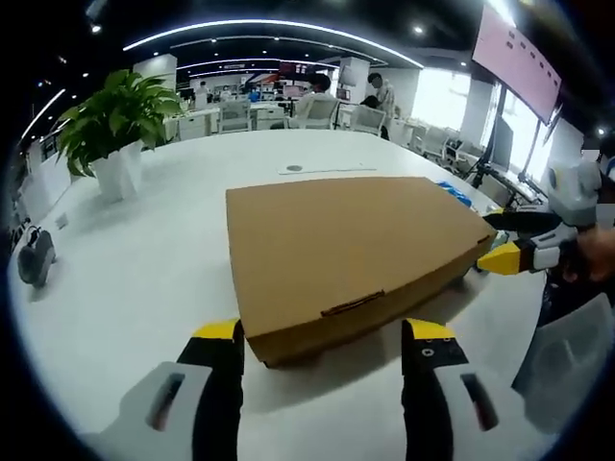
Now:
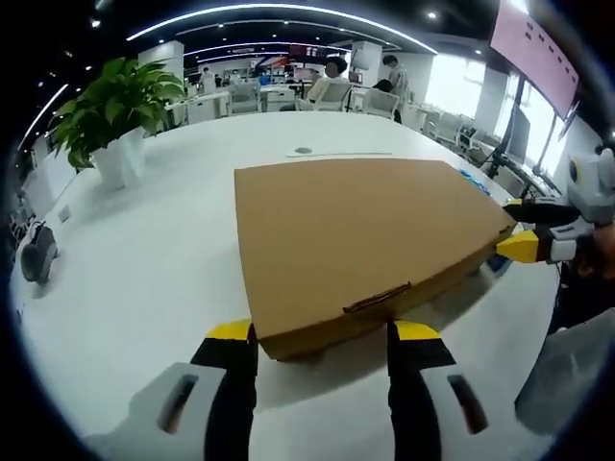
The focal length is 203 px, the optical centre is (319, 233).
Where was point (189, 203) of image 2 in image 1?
[184, 218]
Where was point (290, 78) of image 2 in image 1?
[279, 95]
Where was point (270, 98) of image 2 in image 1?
[260, 115]
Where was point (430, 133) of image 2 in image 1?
[416, 147]
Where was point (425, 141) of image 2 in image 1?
[411, 157]
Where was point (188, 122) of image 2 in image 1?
[180, 138]
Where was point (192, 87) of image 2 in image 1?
[184, 102]
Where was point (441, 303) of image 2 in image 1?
[427, 308]
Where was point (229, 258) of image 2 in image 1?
[223, 271]
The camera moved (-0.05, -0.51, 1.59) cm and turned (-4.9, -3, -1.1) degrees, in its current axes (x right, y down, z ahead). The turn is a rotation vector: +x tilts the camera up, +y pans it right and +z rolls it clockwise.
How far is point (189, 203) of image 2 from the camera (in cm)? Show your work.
Match in image 1: (184, 218)
Lens distortion: too large to triangulate
Depth: about 28.0 cm
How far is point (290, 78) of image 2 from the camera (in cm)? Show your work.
Match in image 1: (279, 95)
Lens distortion: too large to triangulate
Depth: about 409.1 cm
